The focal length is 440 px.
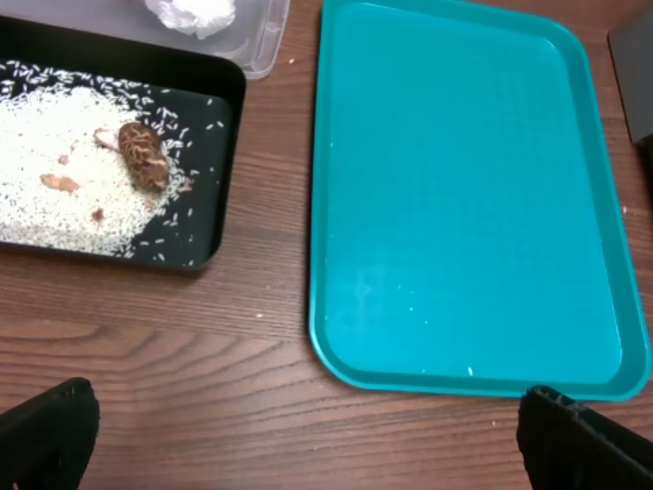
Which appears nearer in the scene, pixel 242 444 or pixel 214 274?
pixel 242 444

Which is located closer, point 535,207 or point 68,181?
point 68,181

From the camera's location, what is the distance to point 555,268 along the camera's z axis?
1.364ft

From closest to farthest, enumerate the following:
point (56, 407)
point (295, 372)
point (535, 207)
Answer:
point (56, 407)
point (295, 372)
point (535, 207)

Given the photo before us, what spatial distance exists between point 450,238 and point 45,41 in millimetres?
380

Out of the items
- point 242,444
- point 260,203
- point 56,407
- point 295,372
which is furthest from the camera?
point 260,203

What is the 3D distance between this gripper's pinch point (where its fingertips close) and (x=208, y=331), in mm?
251

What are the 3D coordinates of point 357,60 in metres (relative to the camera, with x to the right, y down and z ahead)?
(0.030, -0.185, 0.446)

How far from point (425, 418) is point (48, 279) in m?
0.303

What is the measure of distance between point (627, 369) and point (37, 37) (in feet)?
1.872

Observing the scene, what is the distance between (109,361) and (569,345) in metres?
0.377

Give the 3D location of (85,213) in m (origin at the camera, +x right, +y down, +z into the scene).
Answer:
(-0.187, -0.025, 0.333)

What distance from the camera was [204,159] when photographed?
1.221 feet

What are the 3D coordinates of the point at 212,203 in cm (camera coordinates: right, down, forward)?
(-9.4, -3.4, 36.1)

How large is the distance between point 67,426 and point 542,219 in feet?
1.435

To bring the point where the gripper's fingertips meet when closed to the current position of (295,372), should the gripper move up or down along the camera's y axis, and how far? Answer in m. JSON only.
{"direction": "down", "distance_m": 0.062}

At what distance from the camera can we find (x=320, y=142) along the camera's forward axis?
395 mm

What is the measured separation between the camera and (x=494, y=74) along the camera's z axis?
48.3cm

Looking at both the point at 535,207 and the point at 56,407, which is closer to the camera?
the point at 56,407

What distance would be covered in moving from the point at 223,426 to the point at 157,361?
67mm

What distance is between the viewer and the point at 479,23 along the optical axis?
501mm

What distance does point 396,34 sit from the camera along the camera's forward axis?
0.470 m

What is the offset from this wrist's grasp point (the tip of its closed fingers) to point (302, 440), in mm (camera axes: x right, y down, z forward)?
(-13, 108, 224)

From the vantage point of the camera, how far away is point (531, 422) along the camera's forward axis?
0.093m

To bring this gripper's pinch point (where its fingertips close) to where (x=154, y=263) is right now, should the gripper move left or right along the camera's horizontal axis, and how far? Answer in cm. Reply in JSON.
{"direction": "left", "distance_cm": 11.9}

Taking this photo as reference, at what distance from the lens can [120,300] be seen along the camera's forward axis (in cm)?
32.3

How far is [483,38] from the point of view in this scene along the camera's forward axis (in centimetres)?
49.7
